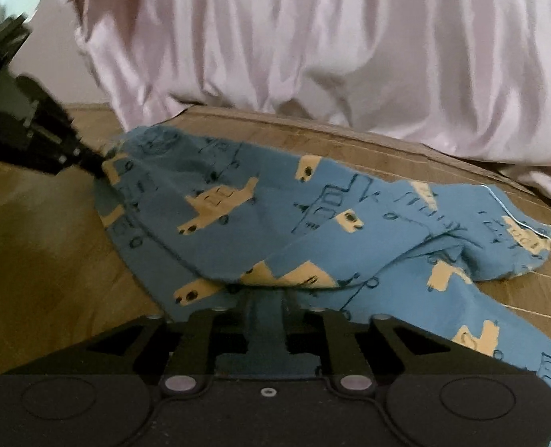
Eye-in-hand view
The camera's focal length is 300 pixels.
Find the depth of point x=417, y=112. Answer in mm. ~422 mm
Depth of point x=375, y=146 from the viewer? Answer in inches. ~16.5 in
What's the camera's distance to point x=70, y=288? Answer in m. ~0.145 m
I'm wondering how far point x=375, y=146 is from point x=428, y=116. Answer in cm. ~11.8 cm
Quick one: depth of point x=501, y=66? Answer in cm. ~31.0 cm
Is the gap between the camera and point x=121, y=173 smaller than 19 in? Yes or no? Yes
